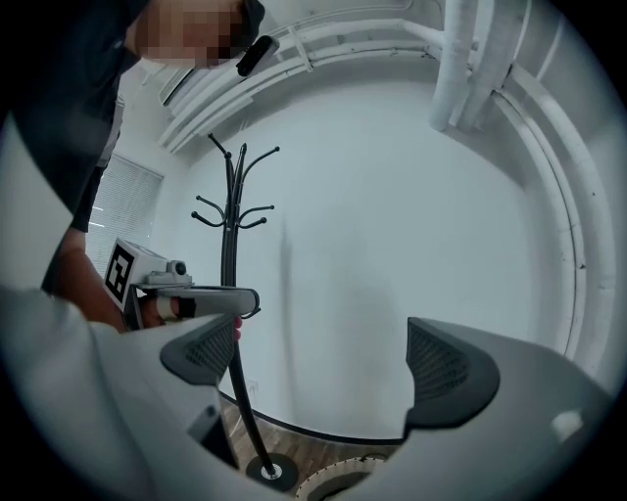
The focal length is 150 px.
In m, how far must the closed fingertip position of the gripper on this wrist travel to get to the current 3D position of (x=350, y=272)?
0.61

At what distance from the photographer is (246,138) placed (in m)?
1.17

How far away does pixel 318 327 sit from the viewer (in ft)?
2.29

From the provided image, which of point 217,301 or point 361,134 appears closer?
point 217,301

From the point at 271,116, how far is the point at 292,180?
87.9cm

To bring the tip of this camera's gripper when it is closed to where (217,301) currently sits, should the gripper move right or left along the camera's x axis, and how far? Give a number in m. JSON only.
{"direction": "left", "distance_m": 0.086}

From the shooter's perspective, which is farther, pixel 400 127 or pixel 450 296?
pixel 400 127

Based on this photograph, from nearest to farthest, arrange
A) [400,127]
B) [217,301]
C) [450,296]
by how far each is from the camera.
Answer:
[217,301], [450,296], [400,127]

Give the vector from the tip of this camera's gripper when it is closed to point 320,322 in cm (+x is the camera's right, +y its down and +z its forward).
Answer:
(3.5, 33.4, 59.2)

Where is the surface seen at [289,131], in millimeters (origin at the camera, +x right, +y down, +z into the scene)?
(-203, -900, 981)

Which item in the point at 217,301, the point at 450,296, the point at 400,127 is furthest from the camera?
the point at 400,127

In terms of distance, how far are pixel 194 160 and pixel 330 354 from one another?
2.64 metres

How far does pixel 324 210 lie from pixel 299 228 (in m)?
0.17

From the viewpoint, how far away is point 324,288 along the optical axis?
71.9cm

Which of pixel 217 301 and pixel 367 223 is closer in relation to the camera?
pixel 217 301

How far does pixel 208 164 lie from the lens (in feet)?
4.43

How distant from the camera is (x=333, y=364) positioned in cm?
64.3

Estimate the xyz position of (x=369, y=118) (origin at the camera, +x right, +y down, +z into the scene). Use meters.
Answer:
(0.363, -0.850, 0.772)

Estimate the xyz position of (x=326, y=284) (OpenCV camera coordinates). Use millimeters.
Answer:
(57, 190, 719)

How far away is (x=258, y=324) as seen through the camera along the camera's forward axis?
2.700ft

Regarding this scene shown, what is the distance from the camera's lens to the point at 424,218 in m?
0.60

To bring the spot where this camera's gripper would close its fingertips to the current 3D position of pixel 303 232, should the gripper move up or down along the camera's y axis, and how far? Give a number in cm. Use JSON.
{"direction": "up", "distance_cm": 12.9}

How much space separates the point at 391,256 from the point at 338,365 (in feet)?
2.00

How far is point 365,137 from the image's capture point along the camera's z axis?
76.3 centimetres

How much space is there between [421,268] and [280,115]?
1583 mm

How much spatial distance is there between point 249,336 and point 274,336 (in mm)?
211

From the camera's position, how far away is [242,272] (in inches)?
36.08
